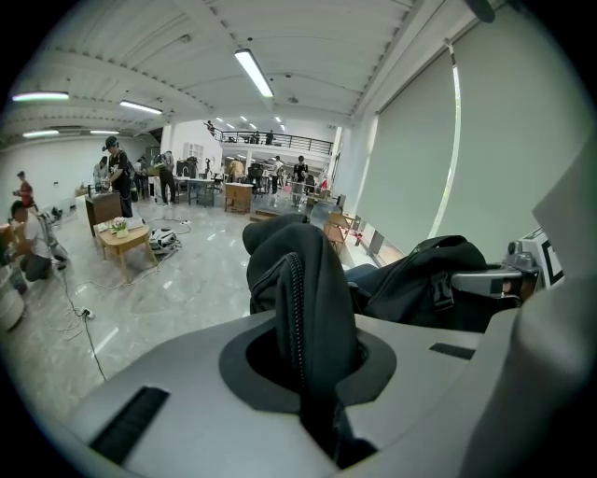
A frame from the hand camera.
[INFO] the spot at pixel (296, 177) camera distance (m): 4.02
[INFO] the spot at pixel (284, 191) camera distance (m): 5.19
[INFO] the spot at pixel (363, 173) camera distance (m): 2.14
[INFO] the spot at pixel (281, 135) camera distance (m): 4.65
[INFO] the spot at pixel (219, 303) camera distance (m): 1.08
